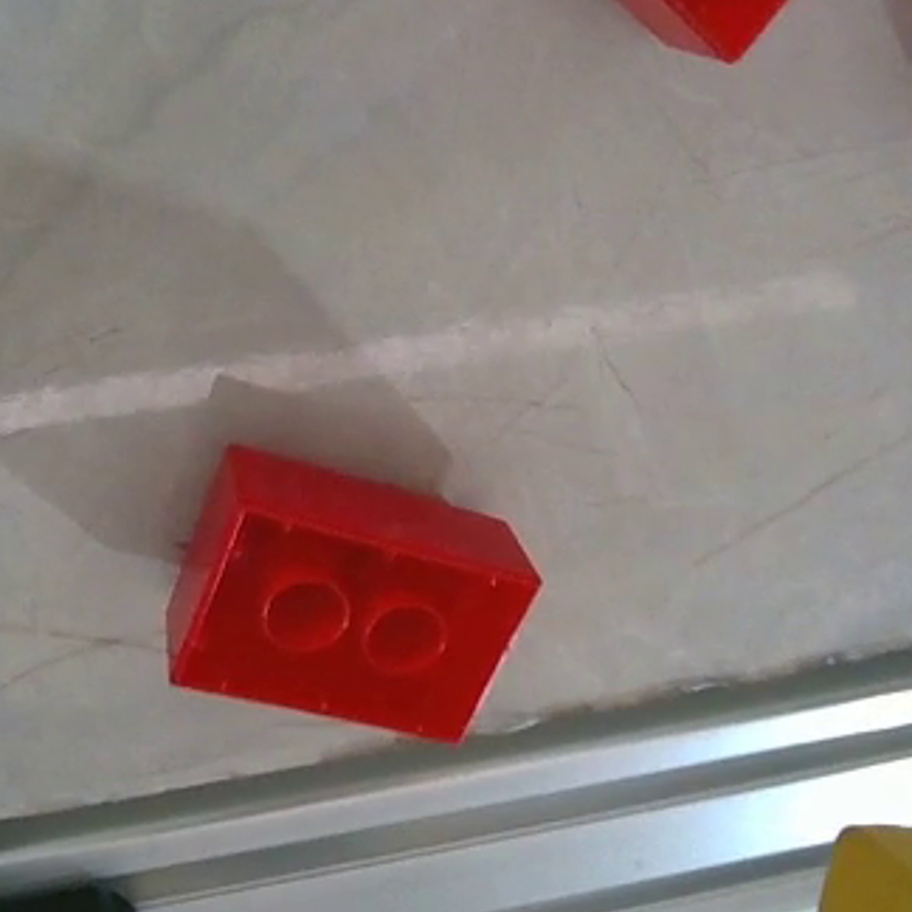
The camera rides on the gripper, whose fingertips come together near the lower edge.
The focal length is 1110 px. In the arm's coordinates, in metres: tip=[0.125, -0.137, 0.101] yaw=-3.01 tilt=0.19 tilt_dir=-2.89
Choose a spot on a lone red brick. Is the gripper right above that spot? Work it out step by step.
Lone red brick: at (353, 589)
Going straight down, the gripper lands at: (255, 516)
Error right in the picture ≈ 0.013 m
Error up in the picture ≈ -0.014 m
Picture right, in the arm's axes = (cos(yaw), sin(yaw)) = (cos(-3.01), sin(-3.01)) = (-0.991, -0.131)
Picture up, in the arm's axes = (-sin(yaw), cos(yaw)) = (0.131, -0.991)
Move = error right × picture right + error up × picture up = 0.013 × (-0.991, -0.131) + (-0.014) × (0.131, -0.991) = (-0.015, 0.012) m
New position = tip + move = (0.125, -0.137) + (-0.015, 0.012) = (0.110, -0.125) m
Distance to move = √((-0.015)² + 0.012²) = 0.019 m
Lined up (within 0.02 m)? 0.019 < 0.02, so yes
